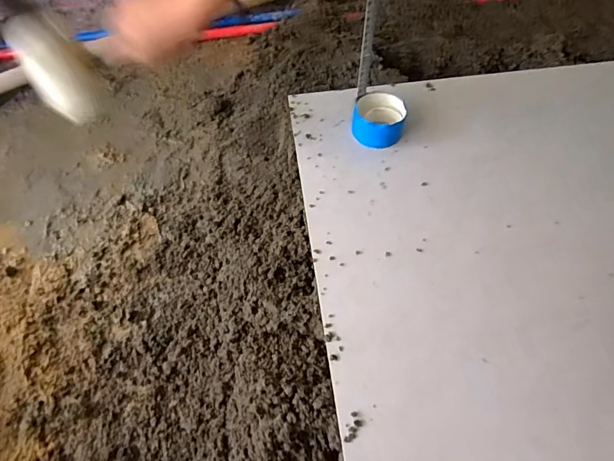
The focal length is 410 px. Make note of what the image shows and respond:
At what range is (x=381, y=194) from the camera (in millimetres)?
572

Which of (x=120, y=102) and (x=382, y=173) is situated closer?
(x=382, y=173)

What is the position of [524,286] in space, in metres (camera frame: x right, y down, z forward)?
(0.254, 0.066, 0.500)

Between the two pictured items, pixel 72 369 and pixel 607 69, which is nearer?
pixel 72 369

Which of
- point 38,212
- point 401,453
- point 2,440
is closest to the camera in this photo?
point 401,453

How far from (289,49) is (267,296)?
1.934 ft

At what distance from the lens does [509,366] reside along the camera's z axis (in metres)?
0.446

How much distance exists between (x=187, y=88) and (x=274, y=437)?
0.673m

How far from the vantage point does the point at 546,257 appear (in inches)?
20.45

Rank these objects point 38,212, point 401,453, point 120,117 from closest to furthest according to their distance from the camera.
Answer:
point 401,453 < point 38,212 < point 120,117

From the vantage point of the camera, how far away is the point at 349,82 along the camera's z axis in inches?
27.44

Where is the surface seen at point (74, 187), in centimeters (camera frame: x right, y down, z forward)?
(-40.3, -7.4, 68.9)

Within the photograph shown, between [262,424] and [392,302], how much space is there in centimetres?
19.8

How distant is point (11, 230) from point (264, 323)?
1.498 ft

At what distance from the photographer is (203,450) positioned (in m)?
0.477

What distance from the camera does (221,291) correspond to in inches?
22.48

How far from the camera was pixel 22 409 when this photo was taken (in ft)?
1.611

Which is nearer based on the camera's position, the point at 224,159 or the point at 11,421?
the point at 11,421

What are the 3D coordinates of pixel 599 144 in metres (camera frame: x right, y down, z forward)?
(0.414, -0.123, 0.612)

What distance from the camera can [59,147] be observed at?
0.728 m

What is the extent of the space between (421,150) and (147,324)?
1.519ft

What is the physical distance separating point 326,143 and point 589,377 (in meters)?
0.423

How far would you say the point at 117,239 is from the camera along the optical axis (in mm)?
636
